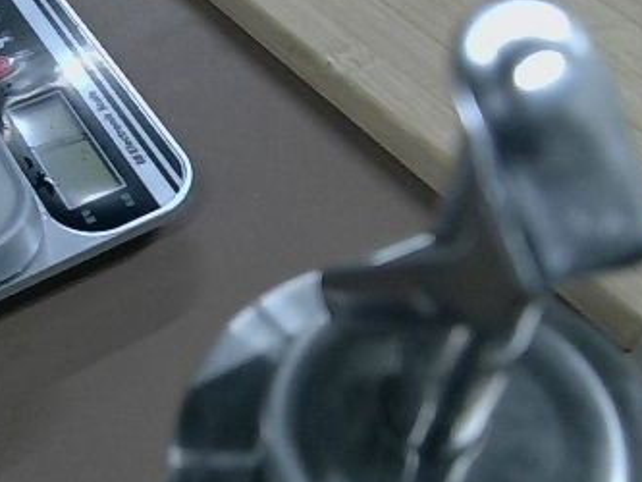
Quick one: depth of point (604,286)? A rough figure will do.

287 mm.

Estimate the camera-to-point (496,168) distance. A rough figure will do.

71 mm.

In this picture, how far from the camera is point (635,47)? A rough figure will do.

355 mm.

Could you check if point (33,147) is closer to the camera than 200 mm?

No.

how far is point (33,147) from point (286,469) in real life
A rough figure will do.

238 mm.

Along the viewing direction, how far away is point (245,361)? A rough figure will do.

104 mm.

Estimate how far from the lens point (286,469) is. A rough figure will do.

91 mm.

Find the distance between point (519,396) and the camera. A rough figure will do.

94 mm.

